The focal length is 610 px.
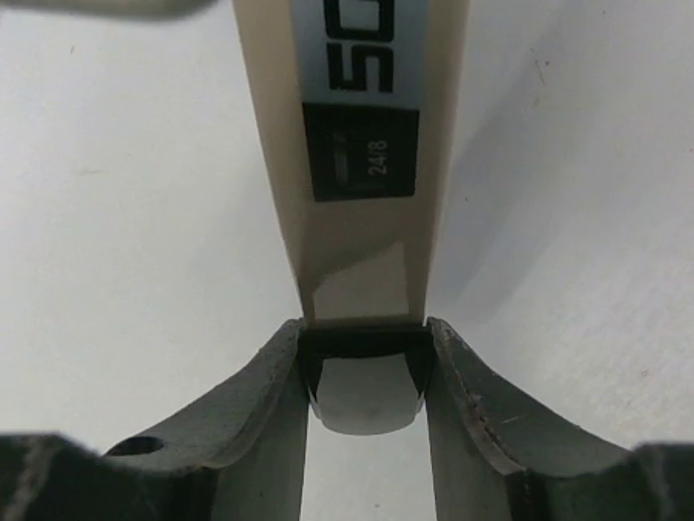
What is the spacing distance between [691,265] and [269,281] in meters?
0.13

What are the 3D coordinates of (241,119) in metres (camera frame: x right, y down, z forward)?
(-0.036, -0.048, 0.204)

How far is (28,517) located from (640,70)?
0.18m

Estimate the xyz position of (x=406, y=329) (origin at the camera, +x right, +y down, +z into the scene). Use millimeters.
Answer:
(12, 13, 123)

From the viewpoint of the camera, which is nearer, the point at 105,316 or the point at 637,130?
the point at 637,130

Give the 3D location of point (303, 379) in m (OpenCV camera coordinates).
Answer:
(-0.008, 0.020, 0.103)

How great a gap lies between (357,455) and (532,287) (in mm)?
77

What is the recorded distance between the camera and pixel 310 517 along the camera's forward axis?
0.652ft

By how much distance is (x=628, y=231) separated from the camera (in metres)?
0.17

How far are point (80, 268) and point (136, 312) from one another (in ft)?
0.09

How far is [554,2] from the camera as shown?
173 mm

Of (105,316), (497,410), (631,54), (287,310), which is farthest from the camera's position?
(105,316)

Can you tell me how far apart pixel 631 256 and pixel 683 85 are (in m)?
0.05

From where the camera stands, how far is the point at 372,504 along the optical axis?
0.631 ft

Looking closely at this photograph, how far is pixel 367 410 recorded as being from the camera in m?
0.14

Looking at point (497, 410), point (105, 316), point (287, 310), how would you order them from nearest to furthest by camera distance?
point (497, 410) < point (287, 310) < point (105, 316)

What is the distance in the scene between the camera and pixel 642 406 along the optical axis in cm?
16.8

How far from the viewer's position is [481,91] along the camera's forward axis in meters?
0.18

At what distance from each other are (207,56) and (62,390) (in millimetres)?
134

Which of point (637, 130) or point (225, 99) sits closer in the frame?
point (637, 130)

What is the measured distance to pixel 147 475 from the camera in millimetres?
43

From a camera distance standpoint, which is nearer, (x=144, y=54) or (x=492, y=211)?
(x=492, y=211)

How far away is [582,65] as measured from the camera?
171mm
